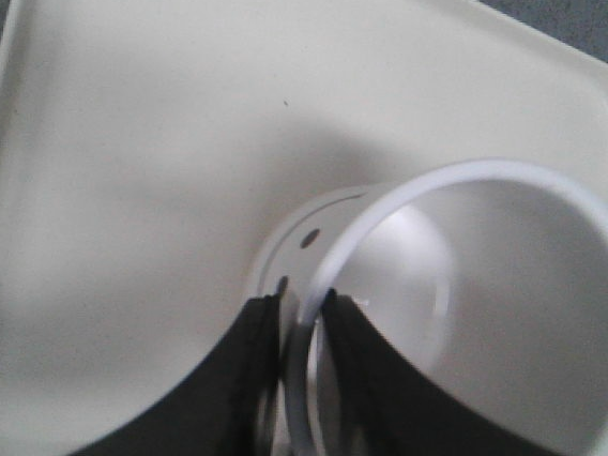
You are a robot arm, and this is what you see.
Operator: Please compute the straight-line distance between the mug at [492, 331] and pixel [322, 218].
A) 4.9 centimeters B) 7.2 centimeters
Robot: B) 7.2 centimeters
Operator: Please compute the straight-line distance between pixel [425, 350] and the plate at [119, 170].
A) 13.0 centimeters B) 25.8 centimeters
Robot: A) 13.0 centimeters
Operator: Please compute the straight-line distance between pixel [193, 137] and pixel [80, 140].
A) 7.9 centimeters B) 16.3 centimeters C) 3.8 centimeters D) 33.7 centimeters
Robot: C) 3.8 centimeters
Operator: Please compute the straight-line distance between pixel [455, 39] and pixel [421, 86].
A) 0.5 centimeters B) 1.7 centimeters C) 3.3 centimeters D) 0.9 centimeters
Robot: C) 3.3 centimeters
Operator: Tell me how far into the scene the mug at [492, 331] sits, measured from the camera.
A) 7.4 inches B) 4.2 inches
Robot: A) 7.4 inches
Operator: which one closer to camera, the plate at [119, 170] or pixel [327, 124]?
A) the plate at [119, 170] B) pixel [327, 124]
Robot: A) the plate at [119, 170]
